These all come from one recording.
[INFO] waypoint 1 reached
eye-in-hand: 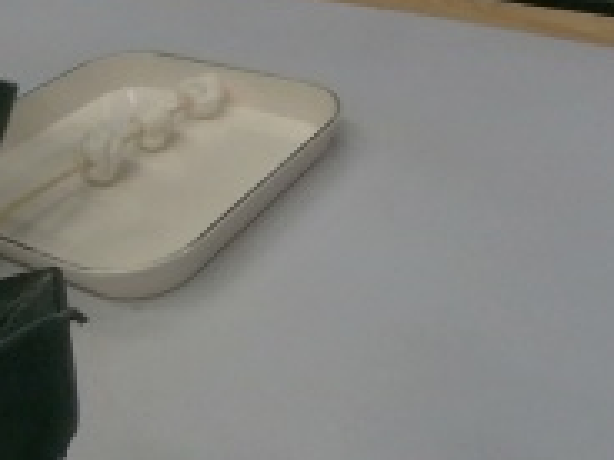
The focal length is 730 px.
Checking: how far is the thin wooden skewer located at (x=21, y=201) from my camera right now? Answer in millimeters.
301 millimeters
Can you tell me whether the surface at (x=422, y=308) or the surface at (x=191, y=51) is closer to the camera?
the surface at (x=422, y=308)
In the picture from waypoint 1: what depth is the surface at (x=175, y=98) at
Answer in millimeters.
373 millimeters
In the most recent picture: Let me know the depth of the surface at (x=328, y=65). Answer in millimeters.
401 millimeters
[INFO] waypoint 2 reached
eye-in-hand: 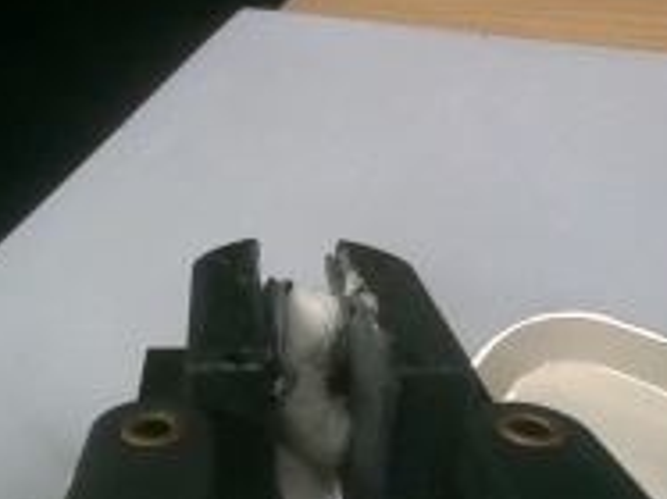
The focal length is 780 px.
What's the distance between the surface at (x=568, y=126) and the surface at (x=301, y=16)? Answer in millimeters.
219 millimeters
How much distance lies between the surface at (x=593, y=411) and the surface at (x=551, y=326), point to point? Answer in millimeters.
29 millimeters
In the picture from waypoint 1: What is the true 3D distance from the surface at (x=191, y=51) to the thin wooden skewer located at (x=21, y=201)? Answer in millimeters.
165 millimeters
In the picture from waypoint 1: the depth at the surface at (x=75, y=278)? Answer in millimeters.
252 millimeters
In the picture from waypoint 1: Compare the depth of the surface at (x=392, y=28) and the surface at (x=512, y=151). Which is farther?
the surface at (x=392, y=28)
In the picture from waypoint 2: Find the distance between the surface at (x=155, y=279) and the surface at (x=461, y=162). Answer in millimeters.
156 millimeters
